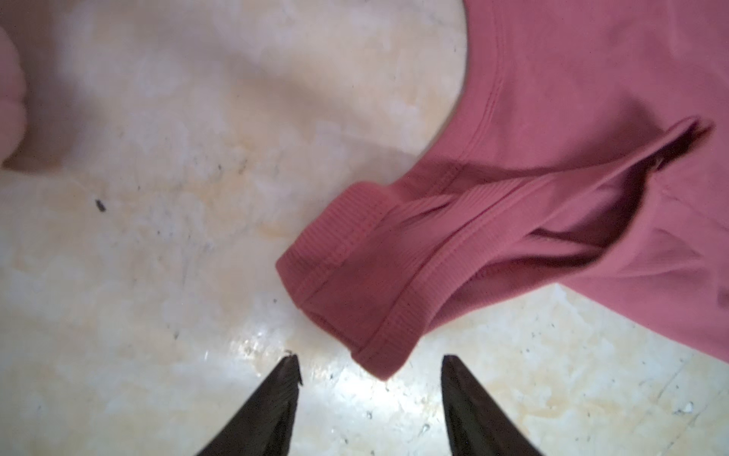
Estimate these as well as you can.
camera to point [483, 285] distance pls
Around 14.0 cm
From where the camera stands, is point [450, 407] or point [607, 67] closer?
Point [450, 407]
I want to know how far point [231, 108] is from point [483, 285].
Around 15.6 cm
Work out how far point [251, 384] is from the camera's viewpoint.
Around 12.7 cm
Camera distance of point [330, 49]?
Around 12.9 cm
